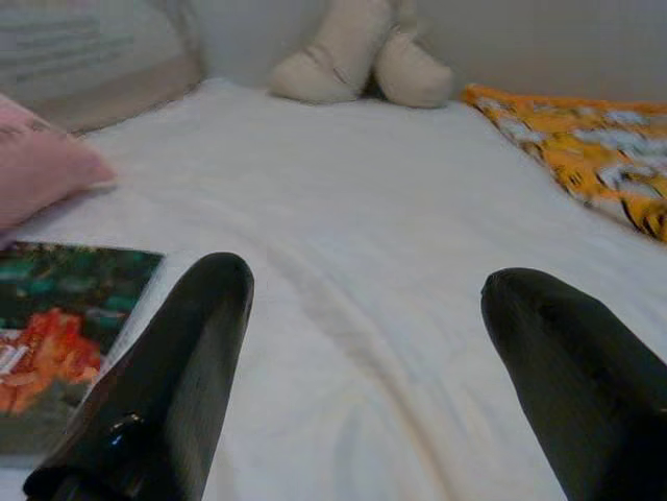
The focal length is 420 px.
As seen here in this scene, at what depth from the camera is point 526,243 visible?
1.613 feet

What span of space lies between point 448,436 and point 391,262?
20.1 cm

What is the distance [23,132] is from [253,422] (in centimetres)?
36.9

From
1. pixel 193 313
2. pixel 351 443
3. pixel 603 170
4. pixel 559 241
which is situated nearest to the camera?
pixel 193 313

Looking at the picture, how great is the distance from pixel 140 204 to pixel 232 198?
110 millimetres

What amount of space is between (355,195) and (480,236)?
0.174 metres

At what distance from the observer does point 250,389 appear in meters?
0.285

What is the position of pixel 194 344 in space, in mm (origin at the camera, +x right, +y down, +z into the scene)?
(-22, 15, 67)

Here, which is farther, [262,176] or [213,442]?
[262,176]

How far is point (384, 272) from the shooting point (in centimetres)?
41.9

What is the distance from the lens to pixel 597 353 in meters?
0.066

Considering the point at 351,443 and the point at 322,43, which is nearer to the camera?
the point at 351,443

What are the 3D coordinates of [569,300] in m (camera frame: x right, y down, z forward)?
(0.044, 0.010, 0.078)

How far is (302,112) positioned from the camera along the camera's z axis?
0.953m

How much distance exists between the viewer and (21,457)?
0.787ft

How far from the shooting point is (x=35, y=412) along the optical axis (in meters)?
0.257

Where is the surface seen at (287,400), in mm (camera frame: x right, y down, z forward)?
(-30, 100, 280)

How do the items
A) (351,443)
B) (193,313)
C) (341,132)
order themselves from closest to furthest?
(193,313) → (351,443) → (341,132)

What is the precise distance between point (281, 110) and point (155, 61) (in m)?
0.294

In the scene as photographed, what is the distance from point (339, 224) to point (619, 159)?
59.0 centimetres

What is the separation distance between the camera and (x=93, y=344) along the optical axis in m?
0.300

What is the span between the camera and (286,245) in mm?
451

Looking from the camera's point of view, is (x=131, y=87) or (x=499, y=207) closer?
(x=499, y=207)
